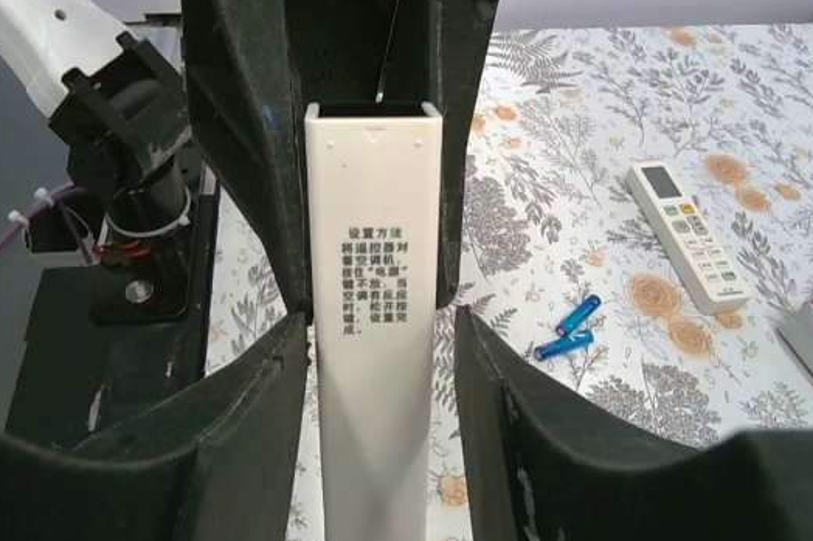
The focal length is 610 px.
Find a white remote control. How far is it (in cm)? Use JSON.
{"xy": [702, 261], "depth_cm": 46.4}
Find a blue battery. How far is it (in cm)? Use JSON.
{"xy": [591, 304], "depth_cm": 44.9}
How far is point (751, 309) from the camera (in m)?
0.461
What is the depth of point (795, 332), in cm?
43.3
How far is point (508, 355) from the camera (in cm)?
11.3
